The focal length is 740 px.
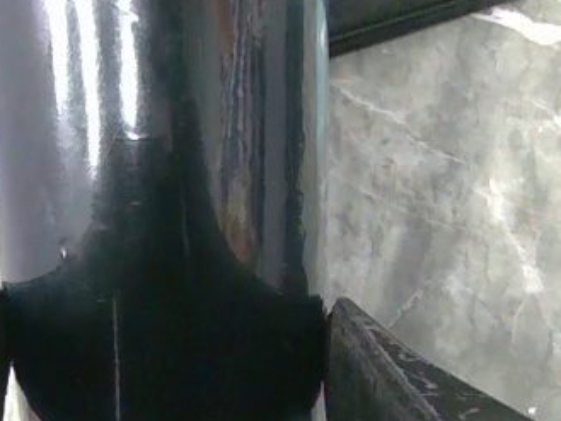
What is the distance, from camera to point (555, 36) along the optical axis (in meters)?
0.262

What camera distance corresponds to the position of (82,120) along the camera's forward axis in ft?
0.366

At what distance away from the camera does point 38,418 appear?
0.129 meters

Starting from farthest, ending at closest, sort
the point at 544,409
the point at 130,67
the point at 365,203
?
the point at 365,203 > the point at 544,409 > the point at 130,67

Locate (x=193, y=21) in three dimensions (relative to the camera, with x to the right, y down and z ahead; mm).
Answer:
(-13, -28, 109)

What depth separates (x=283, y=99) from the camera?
121 mm

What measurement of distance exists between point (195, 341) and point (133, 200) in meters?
0.026

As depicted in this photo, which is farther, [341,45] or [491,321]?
[341,45]

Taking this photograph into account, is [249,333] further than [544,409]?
No

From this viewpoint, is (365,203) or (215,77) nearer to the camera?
(215,77)

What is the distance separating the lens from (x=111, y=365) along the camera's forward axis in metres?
0.120

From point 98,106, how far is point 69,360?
0.044 meters

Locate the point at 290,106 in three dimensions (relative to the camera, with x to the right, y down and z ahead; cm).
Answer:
(0.1, -1.7, 12.2)

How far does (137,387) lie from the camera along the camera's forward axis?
121 mm

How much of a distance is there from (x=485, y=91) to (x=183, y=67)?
178 mm

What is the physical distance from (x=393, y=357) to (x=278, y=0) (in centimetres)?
5.8

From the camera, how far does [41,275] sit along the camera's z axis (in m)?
0.121

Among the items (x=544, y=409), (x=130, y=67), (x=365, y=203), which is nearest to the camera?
(x=130, y=67)

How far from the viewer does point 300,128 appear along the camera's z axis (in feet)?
0.410

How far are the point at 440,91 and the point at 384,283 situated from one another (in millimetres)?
71

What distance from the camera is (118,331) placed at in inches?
4.67

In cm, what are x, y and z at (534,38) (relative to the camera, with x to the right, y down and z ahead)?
(8.6, -5.9, 26.4)
